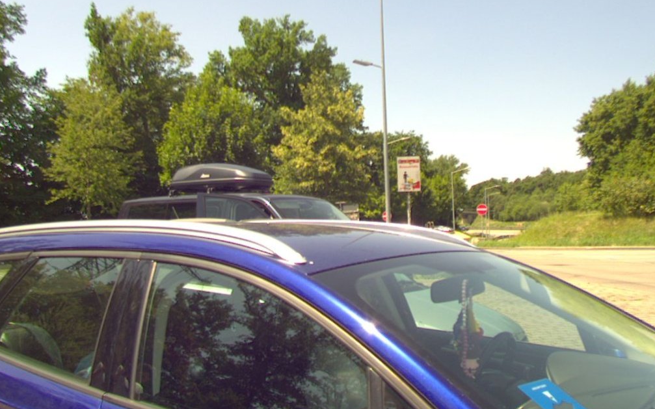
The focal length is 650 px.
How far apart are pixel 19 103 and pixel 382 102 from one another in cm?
2526

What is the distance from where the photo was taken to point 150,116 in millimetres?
45506

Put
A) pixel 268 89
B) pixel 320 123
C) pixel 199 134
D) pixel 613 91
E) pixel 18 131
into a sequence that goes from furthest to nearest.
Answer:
pixel 268 89 > pixel 613 91 > pixel 18 131 > pixel 199 134 > pixel 320 123

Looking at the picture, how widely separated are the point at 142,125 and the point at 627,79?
117ft

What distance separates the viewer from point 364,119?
2428cm

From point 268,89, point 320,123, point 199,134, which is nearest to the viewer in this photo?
point 320,123

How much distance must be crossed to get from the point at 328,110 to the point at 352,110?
172 centimetres

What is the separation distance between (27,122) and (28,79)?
18.9ft

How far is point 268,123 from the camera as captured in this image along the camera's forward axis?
68.6 m

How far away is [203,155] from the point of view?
3408 centimetres

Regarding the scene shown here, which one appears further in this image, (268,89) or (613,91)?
(268,89)

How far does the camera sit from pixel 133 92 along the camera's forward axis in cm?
4638

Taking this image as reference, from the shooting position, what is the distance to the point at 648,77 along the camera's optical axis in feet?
168

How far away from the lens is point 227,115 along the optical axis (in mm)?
36203

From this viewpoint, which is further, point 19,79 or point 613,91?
point 613,91

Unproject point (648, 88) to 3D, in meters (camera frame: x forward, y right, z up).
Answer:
(50.94, 24.17, 8.50)

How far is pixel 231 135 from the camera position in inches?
1403

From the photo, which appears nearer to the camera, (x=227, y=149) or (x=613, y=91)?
(x=227, y=149)

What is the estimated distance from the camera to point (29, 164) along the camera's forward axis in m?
41.3

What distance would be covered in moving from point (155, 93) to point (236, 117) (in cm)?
1695

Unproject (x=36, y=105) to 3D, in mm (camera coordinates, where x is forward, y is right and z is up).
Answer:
(38584, -17731, 5850)

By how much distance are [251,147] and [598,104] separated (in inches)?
1204

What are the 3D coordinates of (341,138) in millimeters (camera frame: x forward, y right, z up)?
(24761, 473, 2414)
